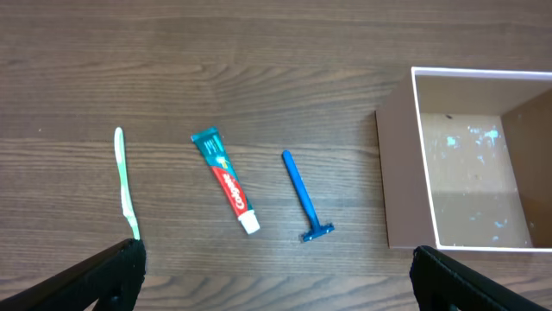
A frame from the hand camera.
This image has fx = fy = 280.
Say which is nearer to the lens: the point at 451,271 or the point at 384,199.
Between the point at 451,271 and the point at 384,199, the one that comes first in depth is the point at 451,271.
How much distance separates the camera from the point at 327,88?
The camera sees the point at 327,88 at a depth of 15.8 inches.
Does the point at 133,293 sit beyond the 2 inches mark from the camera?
Yep.
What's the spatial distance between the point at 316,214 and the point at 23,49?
Measured in 3D, the distance from the point at 316,214 to the point at 23,49 is 18.6 inches.
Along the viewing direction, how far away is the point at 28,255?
From the lens, the point at 28,255 is about 12.5 inches away.
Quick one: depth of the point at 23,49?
The range from the camera to the point at 23,49 is 15.7 inches.
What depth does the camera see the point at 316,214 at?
The picture puts the point at 316,214 at a depth of 13.6 inches.
